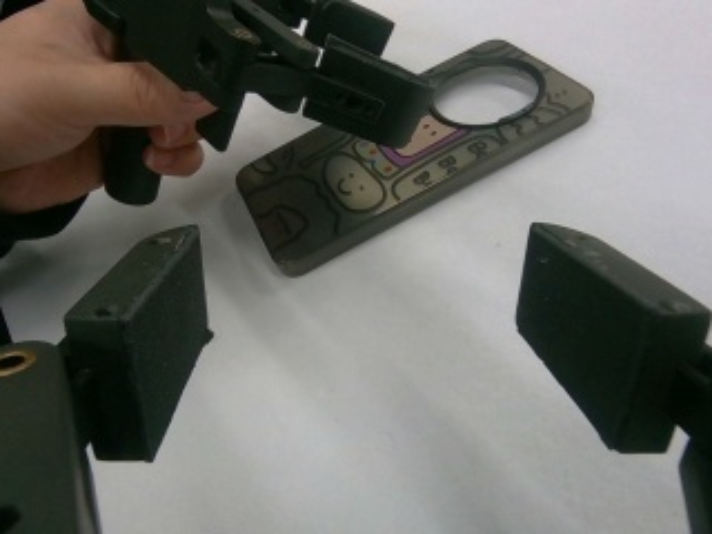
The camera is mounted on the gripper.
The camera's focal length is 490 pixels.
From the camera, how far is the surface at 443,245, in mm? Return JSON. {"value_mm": 207}
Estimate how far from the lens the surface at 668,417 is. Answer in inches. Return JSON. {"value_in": 3.1}
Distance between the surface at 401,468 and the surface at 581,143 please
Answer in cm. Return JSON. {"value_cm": 16.2}
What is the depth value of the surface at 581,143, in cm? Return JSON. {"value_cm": 22.2}
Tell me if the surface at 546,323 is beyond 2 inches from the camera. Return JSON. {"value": true}
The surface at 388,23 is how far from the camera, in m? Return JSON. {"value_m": 0.235}
